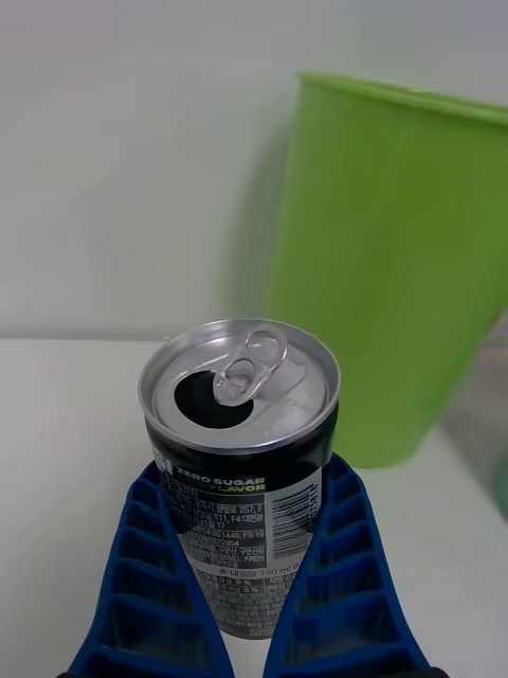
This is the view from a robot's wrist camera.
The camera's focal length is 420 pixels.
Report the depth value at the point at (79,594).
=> 20.4 cm
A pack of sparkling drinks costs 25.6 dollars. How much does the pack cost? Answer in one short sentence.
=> The pack costs 25.6 dollars.
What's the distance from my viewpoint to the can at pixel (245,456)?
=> 9.4 cm
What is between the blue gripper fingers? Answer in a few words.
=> an opened drink can
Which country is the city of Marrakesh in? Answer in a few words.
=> Morocco
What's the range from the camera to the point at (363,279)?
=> 21.9 cm
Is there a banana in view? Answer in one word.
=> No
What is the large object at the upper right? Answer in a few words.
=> a green bin
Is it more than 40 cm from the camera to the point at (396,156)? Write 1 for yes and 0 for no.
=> 0
